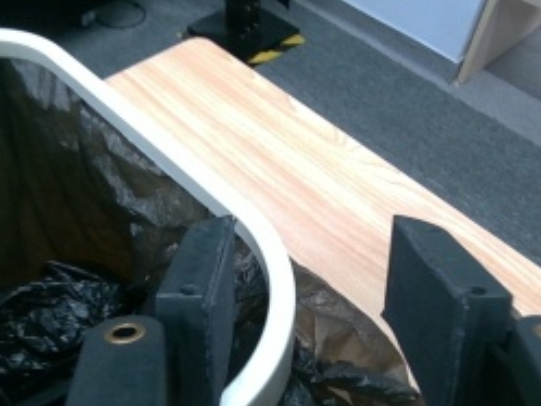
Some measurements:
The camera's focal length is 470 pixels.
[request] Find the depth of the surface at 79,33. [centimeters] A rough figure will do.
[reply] 177
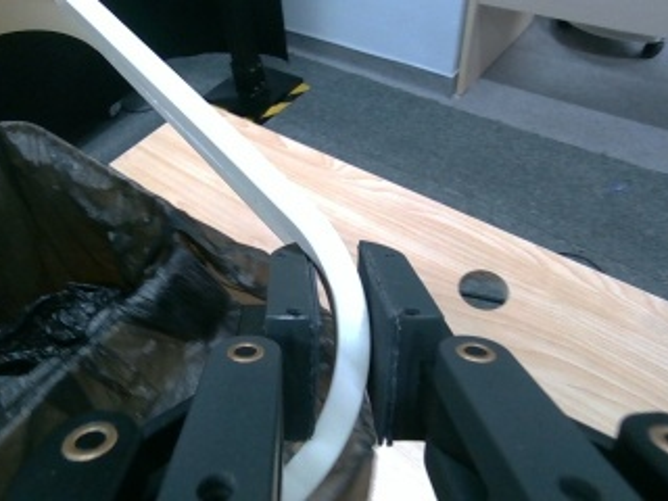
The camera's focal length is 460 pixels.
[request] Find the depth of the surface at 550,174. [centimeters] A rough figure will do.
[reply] 142
